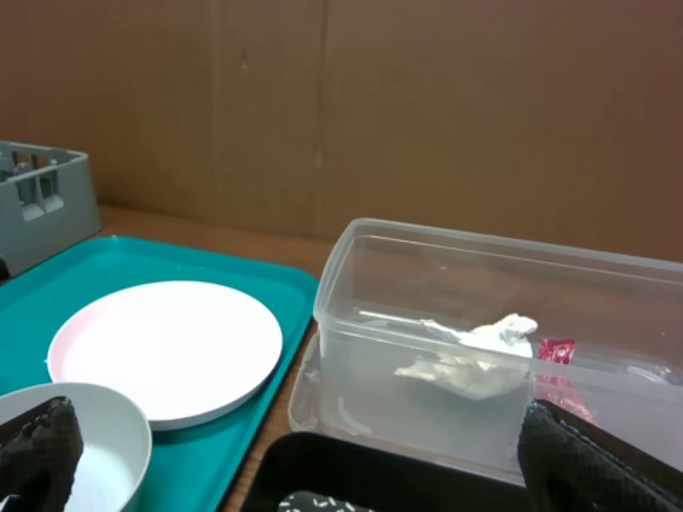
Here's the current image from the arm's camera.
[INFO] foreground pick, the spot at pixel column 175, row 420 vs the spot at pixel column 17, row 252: the spot at pixel column 175, row 420
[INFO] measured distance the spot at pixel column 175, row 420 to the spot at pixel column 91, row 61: 544 mm
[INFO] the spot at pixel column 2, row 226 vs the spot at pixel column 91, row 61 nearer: the spot at pixel column 2, row 226
